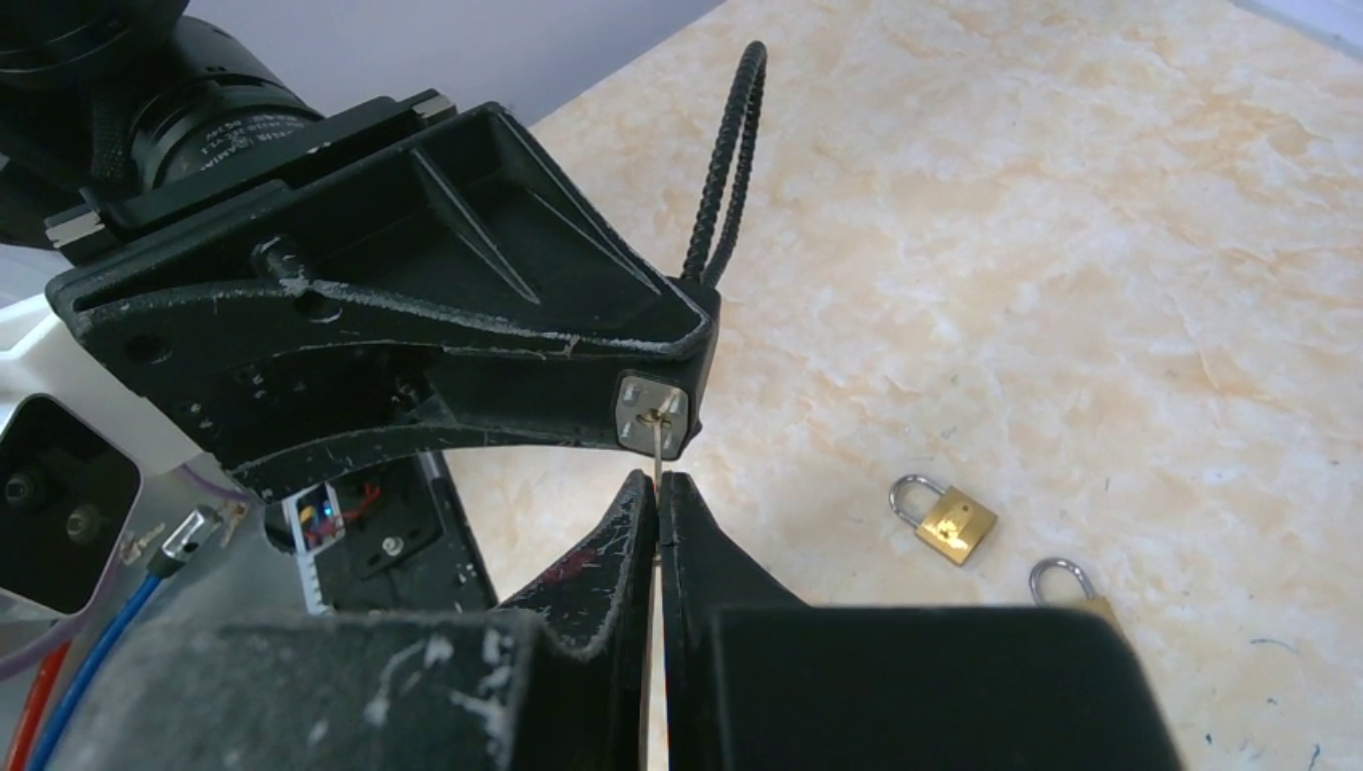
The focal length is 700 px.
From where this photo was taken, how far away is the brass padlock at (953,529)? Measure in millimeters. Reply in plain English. The brass padlock at (953,529) appears at a camera distance of 400mm.
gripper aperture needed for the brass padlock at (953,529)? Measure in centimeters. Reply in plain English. To fit around the brass padlock at (953,529), the fingers should spread 3.6cm.
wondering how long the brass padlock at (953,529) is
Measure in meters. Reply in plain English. A ruler laid along the brass padlock at (953,529) would read about 0.059m.
